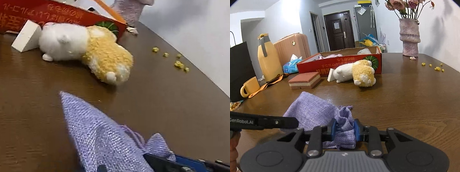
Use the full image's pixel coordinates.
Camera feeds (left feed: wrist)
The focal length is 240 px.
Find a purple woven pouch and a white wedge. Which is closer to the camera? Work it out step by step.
Purple woven pouch: at (102, 141), depth ≈ 16.1 cm
White wedge: at (27, 40), depth ≈ 29.6 cm
Comparison: 16.1 < 29.6
Closer: purple woven pouch
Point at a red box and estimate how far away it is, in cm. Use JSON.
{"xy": [16, 10], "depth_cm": 29.5}
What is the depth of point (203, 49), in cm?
71.9
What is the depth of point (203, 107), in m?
0.449
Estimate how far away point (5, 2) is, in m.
0.280
